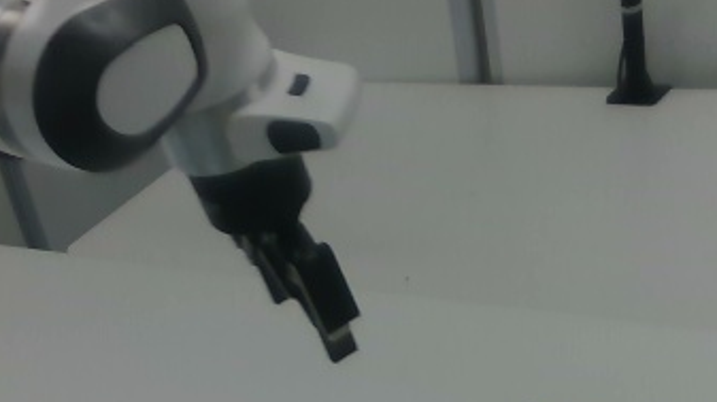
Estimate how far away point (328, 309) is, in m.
0.864
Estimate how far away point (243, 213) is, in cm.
82.8
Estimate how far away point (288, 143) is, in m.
0.783
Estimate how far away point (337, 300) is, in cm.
87.3
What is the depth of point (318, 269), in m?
0.832
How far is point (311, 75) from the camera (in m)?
0.793
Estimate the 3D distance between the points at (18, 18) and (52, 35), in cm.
3.2
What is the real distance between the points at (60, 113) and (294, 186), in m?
0.195
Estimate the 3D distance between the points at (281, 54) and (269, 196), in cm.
8.9
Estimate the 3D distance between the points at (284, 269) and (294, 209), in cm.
4.8
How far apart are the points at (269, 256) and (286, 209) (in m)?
0.044
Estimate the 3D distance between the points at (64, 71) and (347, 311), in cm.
26.3
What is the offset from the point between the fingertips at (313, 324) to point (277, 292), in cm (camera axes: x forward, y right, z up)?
2.5, -2.8, 2.5
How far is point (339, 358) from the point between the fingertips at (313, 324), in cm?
5.5
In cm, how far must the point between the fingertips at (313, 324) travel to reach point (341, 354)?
5.7
